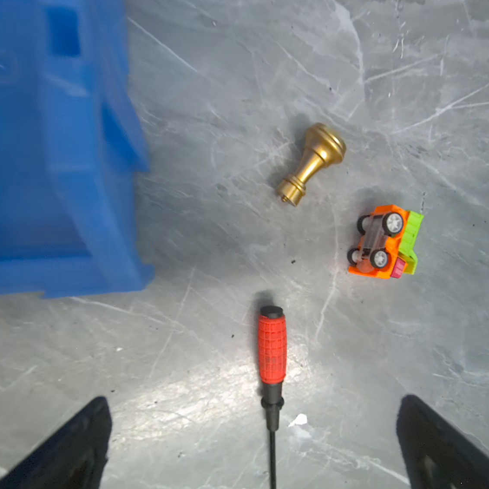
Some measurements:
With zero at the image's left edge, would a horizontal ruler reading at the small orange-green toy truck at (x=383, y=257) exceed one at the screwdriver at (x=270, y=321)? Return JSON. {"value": "yes"}
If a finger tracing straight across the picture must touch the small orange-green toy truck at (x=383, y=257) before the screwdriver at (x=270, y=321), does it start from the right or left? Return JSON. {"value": "right"}
